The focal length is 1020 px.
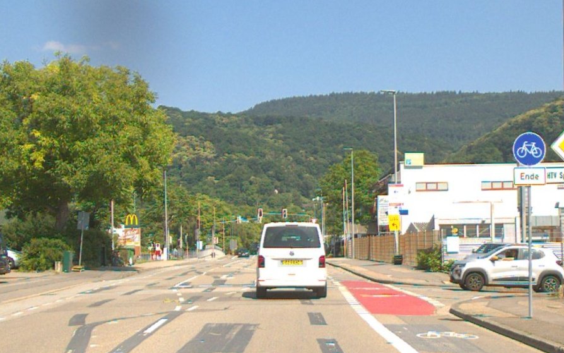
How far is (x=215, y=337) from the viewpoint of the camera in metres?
16.6

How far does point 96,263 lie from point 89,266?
7.91 ft

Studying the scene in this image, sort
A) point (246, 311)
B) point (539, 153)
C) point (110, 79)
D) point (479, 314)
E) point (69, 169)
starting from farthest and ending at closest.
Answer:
1. point (110, 79)
2. point (69, 169)
3. point (246, 311)
4. point (479, 314)
5. point (539, 153)

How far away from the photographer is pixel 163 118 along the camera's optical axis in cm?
6251

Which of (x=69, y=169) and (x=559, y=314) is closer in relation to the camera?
(x=559, y=314)

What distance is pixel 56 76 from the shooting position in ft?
181

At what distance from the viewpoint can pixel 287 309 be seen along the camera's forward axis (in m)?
23.4

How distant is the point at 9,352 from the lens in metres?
15.1

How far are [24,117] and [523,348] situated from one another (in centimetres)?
5041

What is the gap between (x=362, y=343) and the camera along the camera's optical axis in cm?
1548

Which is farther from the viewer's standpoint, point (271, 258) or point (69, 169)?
point (69, 169)

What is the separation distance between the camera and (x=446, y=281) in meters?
36.8

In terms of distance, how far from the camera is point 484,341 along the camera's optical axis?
1598 centimetres

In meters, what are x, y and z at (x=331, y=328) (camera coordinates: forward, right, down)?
(18.46, 0.90, 2.65)

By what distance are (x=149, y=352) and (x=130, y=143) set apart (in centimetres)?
4115

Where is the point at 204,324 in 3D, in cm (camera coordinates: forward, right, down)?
(1925, -148, 268)

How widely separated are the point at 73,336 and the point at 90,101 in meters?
38.6

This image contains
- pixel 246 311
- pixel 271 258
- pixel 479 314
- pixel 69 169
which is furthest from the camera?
pixel 69 169

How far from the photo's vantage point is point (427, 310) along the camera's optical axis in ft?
77.0

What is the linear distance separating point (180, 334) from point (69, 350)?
267cm

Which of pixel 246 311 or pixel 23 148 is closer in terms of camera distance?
pixel 246 311

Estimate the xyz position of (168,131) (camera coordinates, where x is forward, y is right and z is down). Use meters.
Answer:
(61.60, -6.79, -2.56)

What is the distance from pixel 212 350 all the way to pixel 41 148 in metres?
41.9
